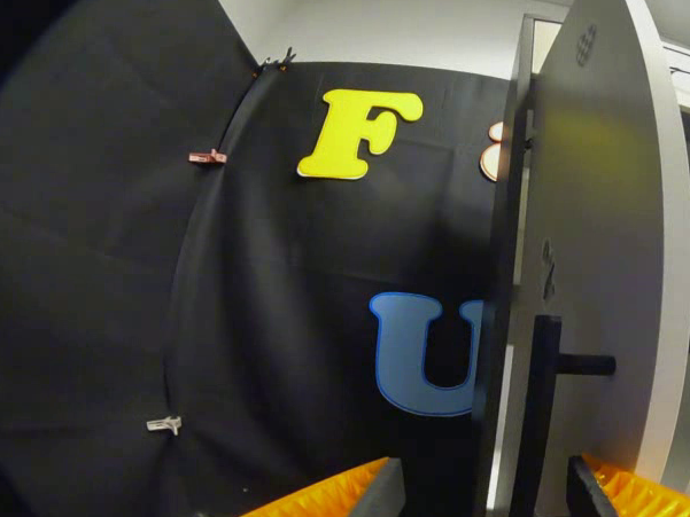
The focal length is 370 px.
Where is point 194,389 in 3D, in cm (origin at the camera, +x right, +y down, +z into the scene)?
(-43.3, 36.1, 87.4)

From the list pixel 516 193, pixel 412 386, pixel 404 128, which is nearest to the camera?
pixel 516 193

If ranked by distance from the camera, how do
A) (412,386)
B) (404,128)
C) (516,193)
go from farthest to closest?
1. (404,128)
2. (412,386)
3. (516,193)

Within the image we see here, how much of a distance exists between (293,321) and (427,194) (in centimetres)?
46.1

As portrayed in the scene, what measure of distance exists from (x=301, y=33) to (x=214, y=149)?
0.549 metres

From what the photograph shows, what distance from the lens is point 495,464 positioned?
0.311 m

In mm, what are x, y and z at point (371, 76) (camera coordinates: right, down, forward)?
(24, -583, 936)

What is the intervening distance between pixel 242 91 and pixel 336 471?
3.940 ft

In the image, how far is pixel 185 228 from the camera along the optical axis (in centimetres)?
89.3

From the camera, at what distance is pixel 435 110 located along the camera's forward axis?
882mm

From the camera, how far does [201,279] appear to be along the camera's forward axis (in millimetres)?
911

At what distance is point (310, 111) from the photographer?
945 mm

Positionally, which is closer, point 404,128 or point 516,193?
point 516,193

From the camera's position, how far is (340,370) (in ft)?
2.697

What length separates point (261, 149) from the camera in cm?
94.8

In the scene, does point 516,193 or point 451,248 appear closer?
point 516,193

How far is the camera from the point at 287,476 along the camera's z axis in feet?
2.655

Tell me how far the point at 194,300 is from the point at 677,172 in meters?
0.981

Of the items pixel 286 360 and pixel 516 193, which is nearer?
pixel 516 193

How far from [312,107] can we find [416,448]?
1.028 m

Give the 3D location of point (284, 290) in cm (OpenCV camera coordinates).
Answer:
(-14.8, 8.2, 87.2)

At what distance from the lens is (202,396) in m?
0.870

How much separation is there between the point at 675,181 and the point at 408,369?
76.9 centimetres
